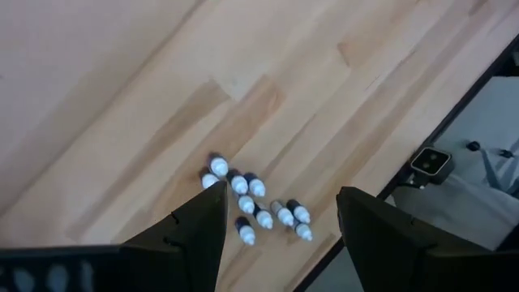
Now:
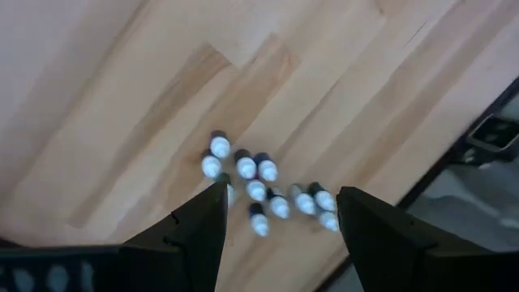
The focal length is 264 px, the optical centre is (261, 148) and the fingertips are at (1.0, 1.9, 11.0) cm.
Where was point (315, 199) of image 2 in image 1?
[294, 213]
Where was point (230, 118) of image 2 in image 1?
[227, 142]
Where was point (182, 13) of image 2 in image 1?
[193, 54]
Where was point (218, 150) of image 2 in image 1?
[219, 169]
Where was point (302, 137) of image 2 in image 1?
[283, 160]
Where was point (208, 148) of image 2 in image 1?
[206, 167]
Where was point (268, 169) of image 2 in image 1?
[258, 186]
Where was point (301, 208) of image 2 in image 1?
[283, 220]
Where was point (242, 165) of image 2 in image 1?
[236, 182]
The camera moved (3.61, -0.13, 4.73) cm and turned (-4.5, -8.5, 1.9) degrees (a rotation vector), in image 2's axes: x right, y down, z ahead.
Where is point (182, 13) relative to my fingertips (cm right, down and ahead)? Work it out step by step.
Match in image 1: (193, 54)
Lens distortion: small
With the camera's turn undone = (193, 54) rotated by (4.5, 8.5, -1.9) degrees = (229, 35)
Parallax in x = 229 − 182 = 47 px
Pixels from centre = 229 − 261 = -32 px
Depth = (focal length × move right − pixels from centre × move ahead) / parallax = (264 × 3.61 − (-32) × 4.73) / 47 = (953.04 − (-151.36)) / 47 = 1104.4 / 47 = 23.5 cm
Right of the camera ≈ -7.2 cm
Down from the camera ≈ -12.2 cm
From the fingertips = (right, down, depth) − fingertips = (-7.2, -12.2, 23.5) − (1.0, 1.9, 11.0) = (-8.2, -14.1, 12.5) cm
Would closing now pinch that exact spot? no
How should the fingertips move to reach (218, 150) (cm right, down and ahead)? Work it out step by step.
Match in image 1: (219, 169)
Lens distortion: small
With the camera's turn undone = (219, 169) rotated by (4.5, 8.5, -1.9) degrees = (259, 149)
Parallax in x = 259 − 218 = 41 px
Pixels from centre = 259 − 261 = -2 px
Depth = (focal length × move right − pixels from centre × move ahead) / parallax = (264 × 3.61 − (-2) × 4.73) / 41 = (953.04 − (-9.46)) / 41 = 962.5 / 41 = 23.5 cm
Right of the camera = (x − centre x) × depth / focal length = (218 − 261) × 23.5 / 264 = -3.8 cm
Down from the camera = (y − centre y) × depth / focal length = (150 − 148) × 23.5 / 264 = 0.2 cm
From the fingertips = (right, down, depth) − fingertips = (-3.8, 0.2, 23.5) − (1.0, 1.9, 11.0) = (-4.8, -1.7, 12.5) cm
Would closing now pinch that exact spot? no
